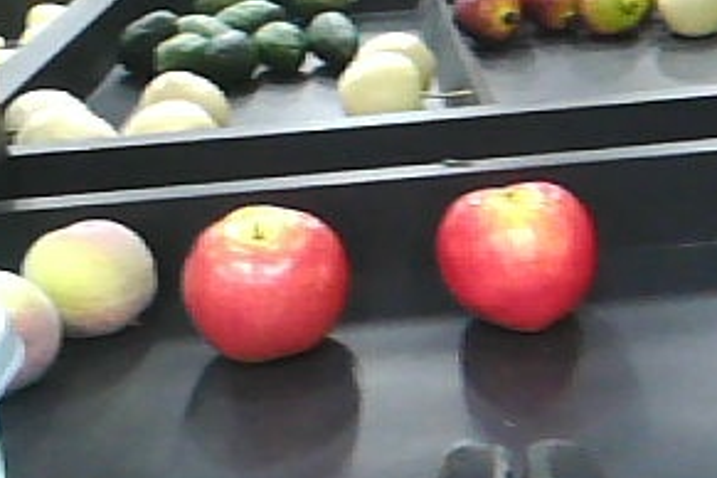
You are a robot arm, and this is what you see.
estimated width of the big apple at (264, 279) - 9.7cm.
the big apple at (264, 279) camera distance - 70.8cm.
